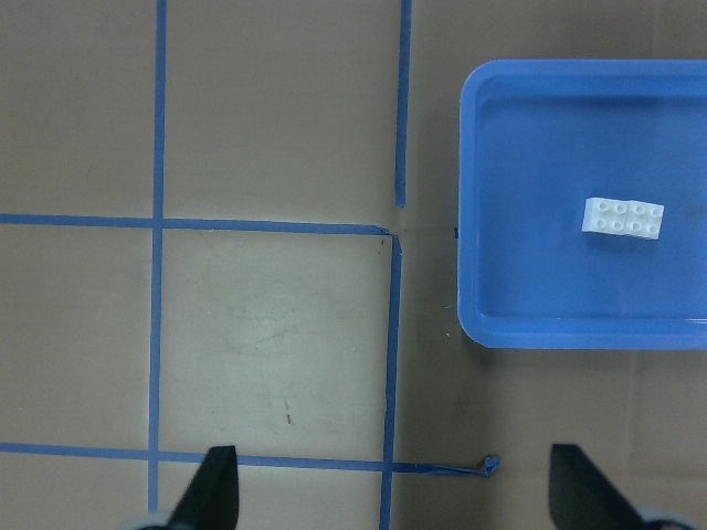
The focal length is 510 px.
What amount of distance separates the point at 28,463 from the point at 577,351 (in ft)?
1.894

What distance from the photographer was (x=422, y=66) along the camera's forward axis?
50.0cm

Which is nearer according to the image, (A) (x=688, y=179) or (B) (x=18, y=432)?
(A) (x=688, y=179)

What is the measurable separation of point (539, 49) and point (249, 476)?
51.7 cm

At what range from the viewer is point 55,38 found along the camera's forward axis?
1.672 ft

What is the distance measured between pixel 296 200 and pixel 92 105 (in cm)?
22.6

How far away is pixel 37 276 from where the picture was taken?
1.717 feet

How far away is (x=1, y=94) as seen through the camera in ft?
1.687

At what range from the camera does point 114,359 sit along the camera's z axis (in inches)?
20.69

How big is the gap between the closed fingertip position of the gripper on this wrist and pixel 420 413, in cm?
37.4

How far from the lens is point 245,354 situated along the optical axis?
1.711 feet

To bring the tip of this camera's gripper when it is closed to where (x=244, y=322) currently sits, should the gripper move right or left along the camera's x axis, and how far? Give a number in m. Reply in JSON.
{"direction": "left", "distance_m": 0.126}

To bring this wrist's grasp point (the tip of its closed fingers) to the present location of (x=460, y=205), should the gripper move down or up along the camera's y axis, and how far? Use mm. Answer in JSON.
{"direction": "up", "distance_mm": 114}

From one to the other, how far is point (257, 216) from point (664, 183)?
1.314 ft

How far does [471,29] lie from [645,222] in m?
0.248

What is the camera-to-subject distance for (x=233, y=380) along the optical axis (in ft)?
1.717

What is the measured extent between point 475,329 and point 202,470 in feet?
1.259

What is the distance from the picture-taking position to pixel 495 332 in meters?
0.484

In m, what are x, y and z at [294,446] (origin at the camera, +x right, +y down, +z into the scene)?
(-0.063, 0.184, 0.525)

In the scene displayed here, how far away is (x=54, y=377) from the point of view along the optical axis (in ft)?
1.733

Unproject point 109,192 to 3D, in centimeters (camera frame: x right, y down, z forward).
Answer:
(-24.8, -7.5, 51.7)

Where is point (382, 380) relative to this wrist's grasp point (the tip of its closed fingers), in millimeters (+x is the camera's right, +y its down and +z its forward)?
(14, 57, 358)

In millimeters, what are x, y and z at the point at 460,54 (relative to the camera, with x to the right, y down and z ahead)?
(101, -207, 498)
